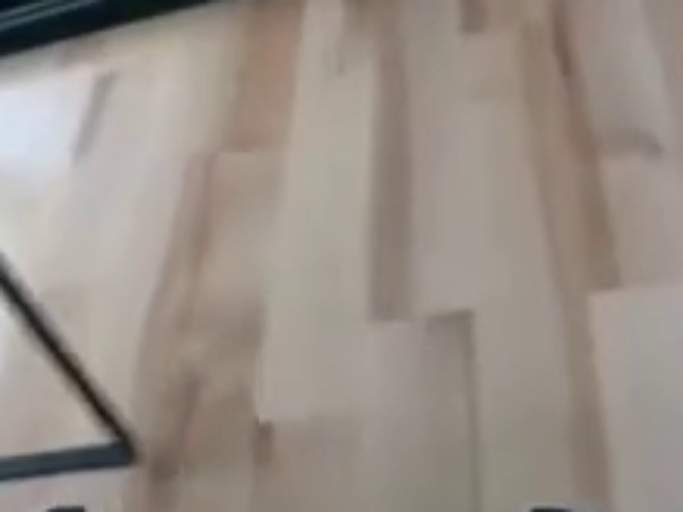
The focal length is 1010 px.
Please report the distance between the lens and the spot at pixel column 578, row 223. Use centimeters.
43.3 centimeters
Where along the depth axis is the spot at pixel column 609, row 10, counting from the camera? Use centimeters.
52.5 centimeters
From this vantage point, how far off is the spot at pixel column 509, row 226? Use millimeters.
441 millimeters
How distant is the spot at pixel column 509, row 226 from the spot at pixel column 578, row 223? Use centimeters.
2.8 centimeters
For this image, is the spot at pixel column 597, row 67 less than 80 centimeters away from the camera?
Yes
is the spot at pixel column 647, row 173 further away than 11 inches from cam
Yes
